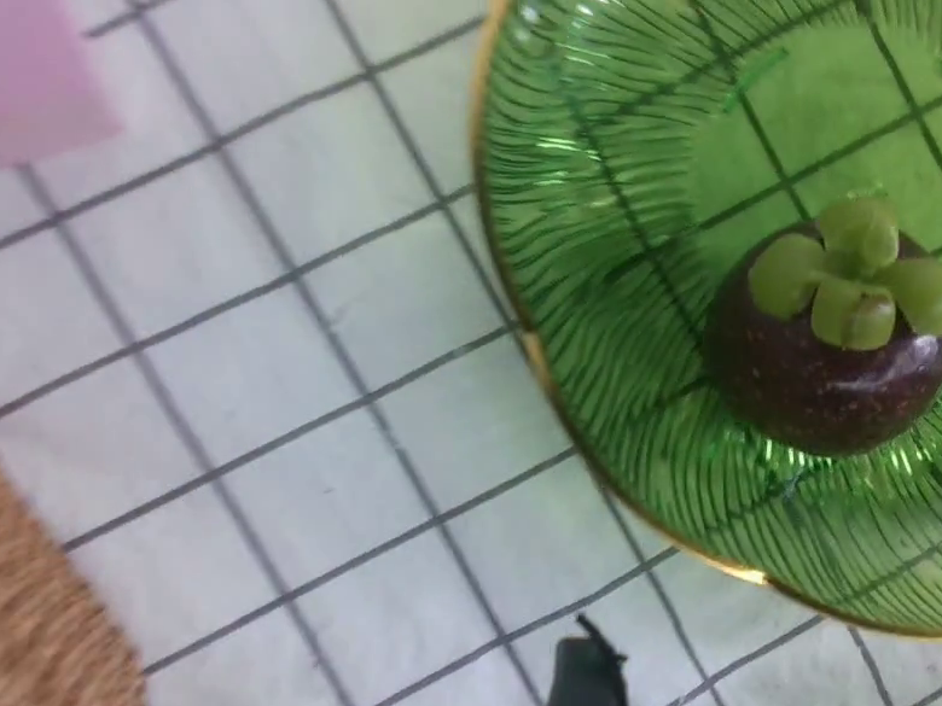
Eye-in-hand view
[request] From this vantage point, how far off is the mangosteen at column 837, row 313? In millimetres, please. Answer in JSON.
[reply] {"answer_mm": 272}
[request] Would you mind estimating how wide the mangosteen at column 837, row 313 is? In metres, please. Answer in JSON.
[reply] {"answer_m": 0.064}
